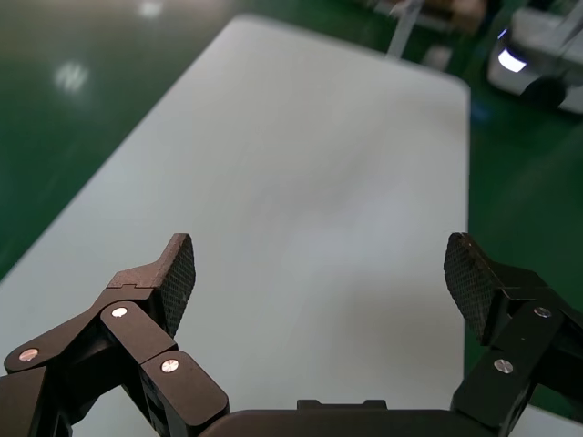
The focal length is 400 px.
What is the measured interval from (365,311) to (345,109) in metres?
0.436

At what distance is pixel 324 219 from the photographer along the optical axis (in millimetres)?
641

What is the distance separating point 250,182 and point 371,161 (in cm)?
24.6

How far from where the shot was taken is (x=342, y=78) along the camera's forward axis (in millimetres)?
875

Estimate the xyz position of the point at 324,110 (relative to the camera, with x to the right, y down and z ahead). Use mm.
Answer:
(66, -216, 797)

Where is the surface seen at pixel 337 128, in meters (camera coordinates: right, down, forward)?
(0.089, -0.175, 0.774)

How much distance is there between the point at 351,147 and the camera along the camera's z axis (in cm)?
75.6

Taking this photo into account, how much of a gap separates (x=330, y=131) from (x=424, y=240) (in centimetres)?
27.2

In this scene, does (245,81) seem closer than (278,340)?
No

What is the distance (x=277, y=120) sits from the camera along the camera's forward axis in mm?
742

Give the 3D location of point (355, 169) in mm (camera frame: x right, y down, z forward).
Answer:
(117, -89, 725)

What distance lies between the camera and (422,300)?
1.970ft

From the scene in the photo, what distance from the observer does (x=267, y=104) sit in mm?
761

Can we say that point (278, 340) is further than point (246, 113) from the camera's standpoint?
No

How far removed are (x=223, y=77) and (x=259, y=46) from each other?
5.72 inches

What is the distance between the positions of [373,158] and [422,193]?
0.110 metres

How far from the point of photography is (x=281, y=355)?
1.620 ft

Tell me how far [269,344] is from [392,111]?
0.583 meters

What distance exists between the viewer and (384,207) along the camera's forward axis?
0.692 m

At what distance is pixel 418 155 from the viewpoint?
0.798 metres

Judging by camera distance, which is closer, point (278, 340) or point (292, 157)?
point (278, 340)
